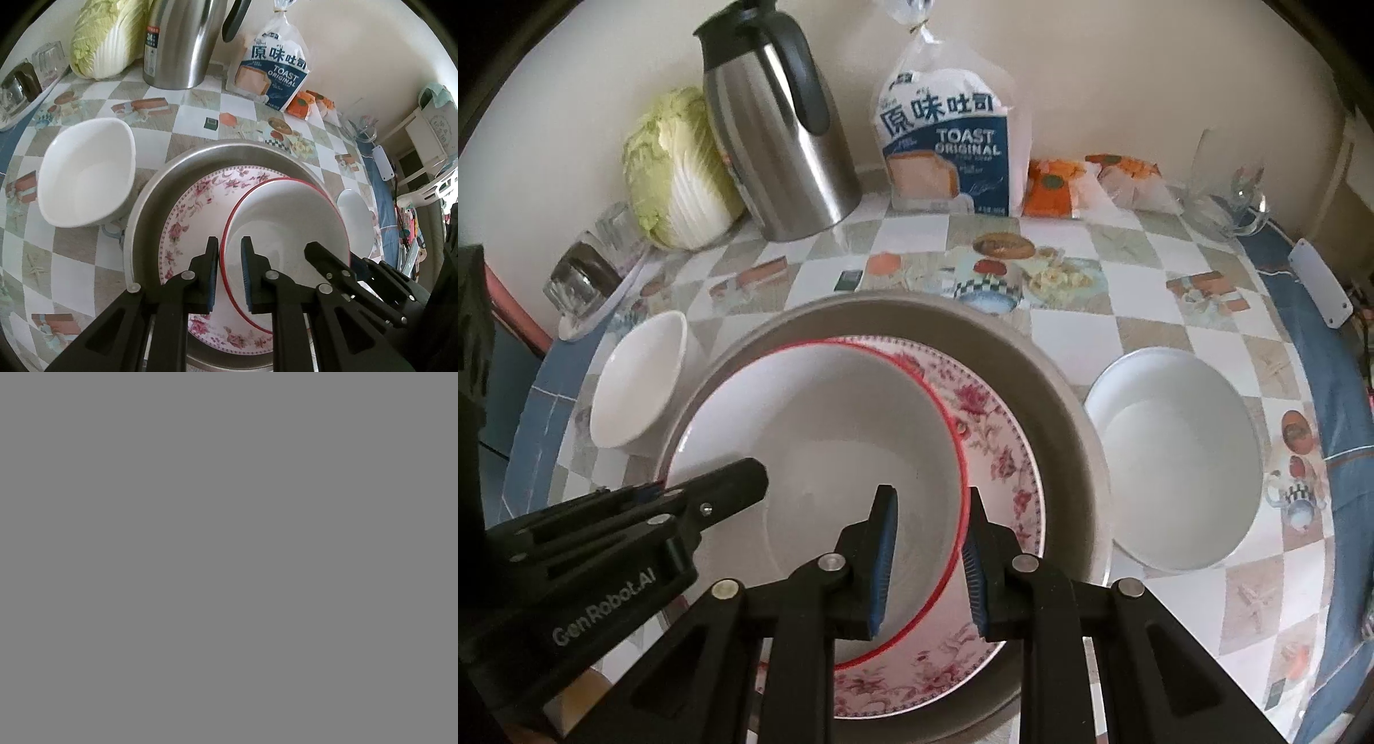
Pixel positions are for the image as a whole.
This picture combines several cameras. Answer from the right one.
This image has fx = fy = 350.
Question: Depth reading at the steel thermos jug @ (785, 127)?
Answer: approximately 22.6 centimeters

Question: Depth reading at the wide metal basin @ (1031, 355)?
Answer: approximately 15.7 centimeters

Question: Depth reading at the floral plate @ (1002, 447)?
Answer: approximately 14.8 centimeters

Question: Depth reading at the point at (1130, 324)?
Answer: approximately 22.6 centimeters

